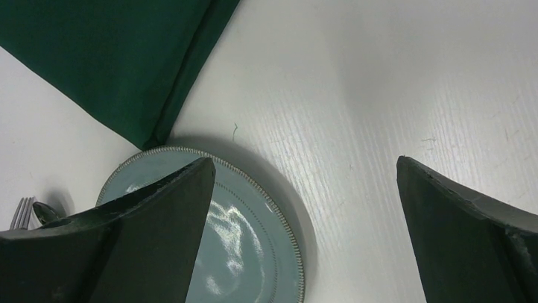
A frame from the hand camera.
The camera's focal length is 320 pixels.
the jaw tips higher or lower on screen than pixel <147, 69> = lower
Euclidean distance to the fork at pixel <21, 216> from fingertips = 39 centimeters
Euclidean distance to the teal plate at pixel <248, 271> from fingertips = 20 centimeters
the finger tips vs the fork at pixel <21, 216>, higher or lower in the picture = higher
